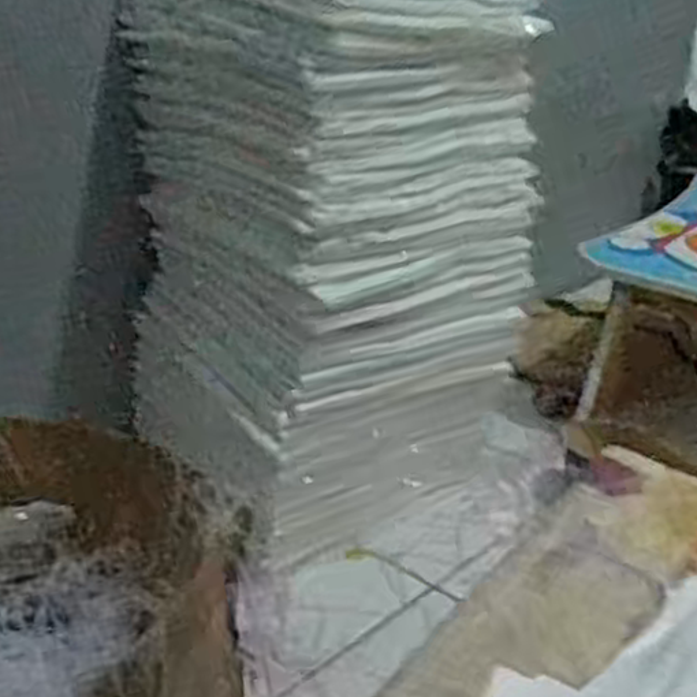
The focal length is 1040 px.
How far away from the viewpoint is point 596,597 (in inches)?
20.66

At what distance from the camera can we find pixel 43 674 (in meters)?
0.667

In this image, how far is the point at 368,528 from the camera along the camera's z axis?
1155mm

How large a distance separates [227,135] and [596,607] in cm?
63.5

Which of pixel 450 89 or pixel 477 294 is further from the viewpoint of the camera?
pixel 477 294

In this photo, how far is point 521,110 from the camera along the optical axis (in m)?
1.119

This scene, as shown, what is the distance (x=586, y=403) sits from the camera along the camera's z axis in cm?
138.8

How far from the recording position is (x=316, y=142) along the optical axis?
0.939 metres

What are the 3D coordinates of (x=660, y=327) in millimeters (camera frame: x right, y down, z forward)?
(407, -28, 1340)

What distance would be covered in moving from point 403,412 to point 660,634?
0.675 metres

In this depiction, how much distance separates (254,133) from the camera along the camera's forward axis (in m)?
0.976

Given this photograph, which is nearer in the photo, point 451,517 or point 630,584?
point 630,584

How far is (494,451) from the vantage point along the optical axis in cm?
135.4

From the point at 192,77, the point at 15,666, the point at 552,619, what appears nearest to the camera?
the point at 552,619

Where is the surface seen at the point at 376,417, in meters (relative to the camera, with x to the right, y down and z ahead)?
(0.031, 0.076, 1.135)

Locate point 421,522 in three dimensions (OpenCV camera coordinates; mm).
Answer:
(84, 200, 1180)

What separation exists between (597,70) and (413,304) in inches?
44.37

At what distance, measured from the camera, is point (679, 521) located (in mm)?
575

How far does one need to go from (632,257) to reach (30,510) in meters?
0.903

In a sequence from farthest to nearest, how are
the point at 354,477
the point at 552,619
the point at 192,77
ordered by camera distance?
1. the point at 354,477
2. the point at 192,77
3. the point at 552,619

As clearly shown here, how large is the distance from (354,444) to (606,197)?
1.171 m

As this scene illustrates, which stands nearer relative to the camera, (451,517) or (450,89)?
(450,89)

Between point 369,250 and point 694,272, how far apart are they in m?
0.540
